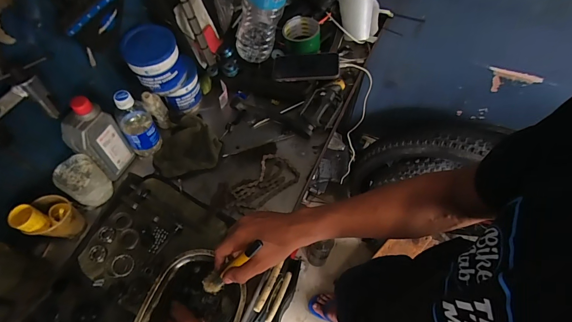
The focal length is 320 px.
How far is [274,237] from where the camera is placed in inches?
17.73

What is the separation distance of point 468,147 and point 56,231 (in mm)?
1044

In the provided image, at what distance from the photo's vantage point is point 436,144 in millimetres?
1024

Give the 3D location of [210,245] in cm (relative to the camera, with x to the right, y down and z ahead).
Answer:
(-14.3, 15.8, 59.4)

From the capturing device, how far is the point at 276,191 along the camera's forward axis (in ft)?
2.17

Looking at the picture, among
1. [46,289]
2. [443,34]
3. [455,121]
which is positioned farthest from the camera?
[455,121]

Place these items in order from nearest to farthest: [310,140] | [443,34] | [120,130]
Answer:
[120,130] < [310,140] < [443,34]

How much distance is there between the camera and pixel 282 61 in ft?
2.57

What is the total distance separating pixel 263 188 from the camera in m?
0.66

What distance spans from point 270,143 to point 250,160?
60mm

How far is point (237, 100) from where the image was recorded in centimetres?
73.6

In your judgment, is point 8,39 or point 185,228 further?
point 185,228

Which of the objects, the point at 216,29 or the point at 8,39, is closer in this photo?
the point at 8,39

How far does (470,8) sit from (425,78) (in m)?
0.23

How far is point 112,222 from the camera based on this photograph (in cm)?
60.1

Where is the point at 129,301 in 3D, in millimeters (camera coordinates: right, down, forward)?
(-271, 244, 541)

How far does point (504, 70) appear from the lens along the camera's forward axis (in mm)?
929

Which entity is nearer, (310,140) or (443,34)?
(310,140)

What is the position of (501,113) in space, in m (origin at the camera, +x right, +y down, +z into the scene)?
(0.673, -0.146, 1.038)

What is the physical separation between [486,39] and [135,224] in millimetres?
999

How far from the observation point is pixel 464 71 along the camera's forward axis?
3.205 ft

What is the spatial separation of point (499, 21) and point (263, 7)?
0.66m

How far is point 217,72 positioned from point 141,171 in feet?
0.95
